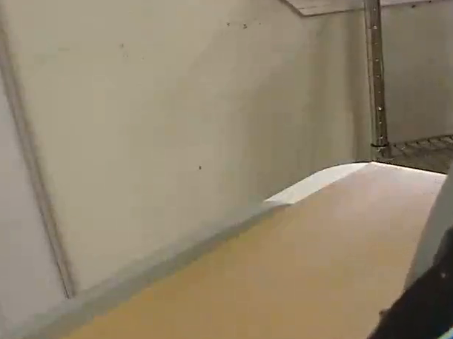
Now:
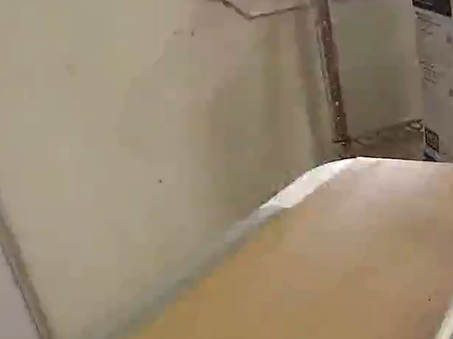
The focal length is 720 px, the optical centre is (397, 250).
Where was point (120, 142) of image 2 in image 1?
[163, 125]
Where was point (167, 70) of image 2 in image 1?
[216, 60]
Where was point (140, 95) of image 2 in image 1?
[187, 81]
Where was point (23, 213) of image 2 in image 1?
[63, 183]
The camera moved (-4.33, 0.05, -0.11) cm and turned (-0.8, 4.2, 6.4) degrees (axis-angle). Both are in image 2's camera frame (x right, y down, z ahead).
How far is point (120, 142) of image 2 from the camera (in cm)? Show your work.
Same point in image 1: (163, 125)
Lens distortion: too large to triangulate
Depth by eye ≈ 107.8 cm
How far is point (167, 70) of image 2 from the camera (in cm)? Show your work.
Same point in image 1: (216, 60)
Lens distortion: small
With the camera's turn undone = (216, 60) rotated by (0.8, -4.2, -6.4) degrees = (137, 70)
Disparity in x = 137 - 167 = -30 px
Pixels from centre = 137 - 397 = -260 px
Depth = (focal length · move right - pixels from centre · move ahead) / disparity = (720 · (-4.33) - (-260) · (-0.11)) / (-30) = (-3117.6 - 28.6) / (-30) = -3146.2 / (-30) = 104.9 cm
